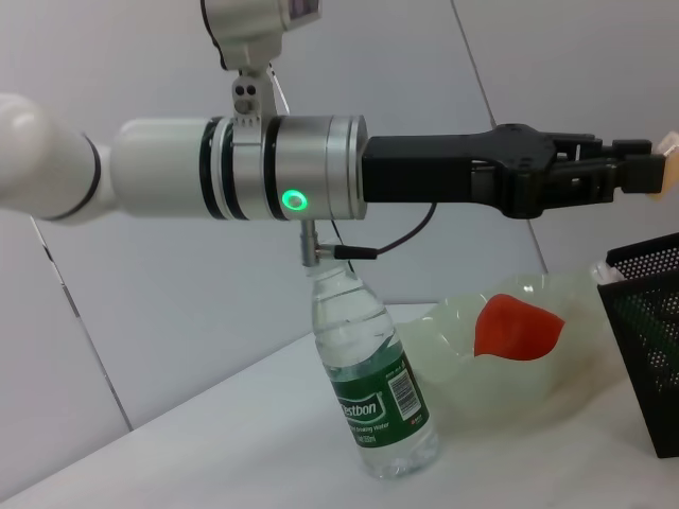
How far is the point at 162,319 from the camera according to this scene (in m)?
0.896

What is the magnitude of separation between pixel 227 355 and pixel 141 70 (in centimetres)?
41.8

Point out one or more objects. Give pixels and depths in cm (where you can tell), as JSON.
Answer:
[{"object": "fruit plate", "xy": [509, 362], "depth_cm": 46.1}, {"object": "orange", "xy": [517, 326], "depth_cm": 51.4}, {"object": "clear bottle", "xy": [373, 375]}]

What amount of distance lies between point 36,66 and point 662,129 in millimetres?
733

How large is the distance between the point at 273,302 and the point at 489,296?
0.417 metres

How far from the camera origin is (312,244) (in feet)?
1.427

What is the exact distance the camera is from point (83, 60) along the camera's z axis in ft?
2.812

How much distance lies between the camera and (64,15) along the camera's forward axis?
84.9cm

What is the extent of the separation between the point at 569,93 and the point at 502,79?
77 mm

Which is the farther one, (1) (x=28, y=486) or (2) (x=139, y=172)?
(1) (x=28, y=486)

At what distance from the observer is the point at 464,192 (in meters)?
0.345

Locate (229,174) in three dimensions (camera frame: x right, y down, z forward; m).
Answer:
(-0.065, -0.045, 0.357)

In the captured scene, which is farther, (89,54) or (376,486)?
(89,54)

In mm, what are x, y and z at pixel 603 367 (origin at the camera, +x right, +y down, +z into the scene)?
(200, 87, 506)

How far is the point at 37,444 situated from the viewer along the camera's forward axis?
0.813 meters

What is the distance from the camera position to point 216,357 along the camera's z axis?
0.930 m

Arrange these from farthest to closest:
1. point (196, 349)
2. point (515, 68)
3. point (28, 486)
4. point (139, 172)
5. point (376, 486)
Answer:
point (196, 349) > point (28, 486) > point (515, 68) > point (376, 486) > point (139, 172)

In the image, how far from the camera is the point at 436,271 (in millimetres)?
858
